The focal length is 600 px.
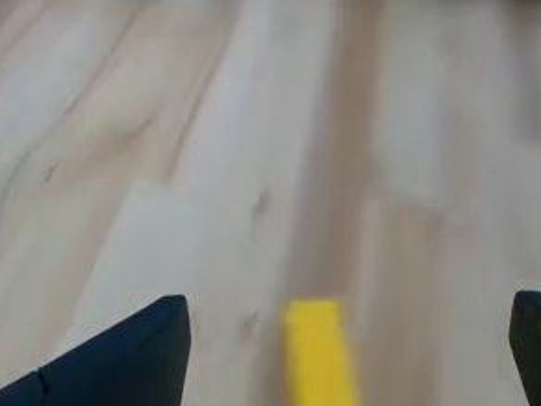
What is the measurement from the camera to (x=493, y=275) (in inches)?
12.78

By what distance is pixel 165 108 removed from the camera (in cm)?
38.4

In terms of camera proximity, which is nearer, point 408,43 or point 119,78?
point 119,78

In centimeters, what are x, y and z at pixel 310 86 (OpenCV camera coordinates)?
(2.8, -8.0, 41.5)

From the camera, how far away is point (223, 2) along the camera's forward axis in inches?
18.53

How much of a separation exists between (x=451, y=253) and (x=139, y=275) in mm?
169

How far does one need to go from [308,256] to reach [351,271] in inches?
0.94

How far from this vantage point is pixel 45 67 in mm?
396

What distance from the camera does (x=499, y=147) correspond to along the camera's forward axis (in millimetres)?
395

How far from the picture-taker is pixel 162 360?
9.0cm

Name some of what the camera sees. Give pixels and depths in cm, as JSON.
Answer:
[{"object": "block", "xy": [323, 382], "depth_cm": 25.5}]

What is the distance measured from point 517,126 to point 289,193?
18.0 cm

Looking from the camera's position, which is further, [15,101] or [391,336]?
[15,101]

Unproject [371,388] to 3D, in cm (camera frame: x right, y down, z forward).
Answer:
(4.7, 8.6, 27.3)

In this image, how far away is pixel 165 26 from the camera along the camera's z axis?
1.448 ft

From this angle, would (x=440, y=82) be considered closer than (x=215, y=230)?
No

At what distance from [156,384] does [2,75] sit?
0.353m

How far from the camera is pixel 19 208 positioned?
320 millimetres
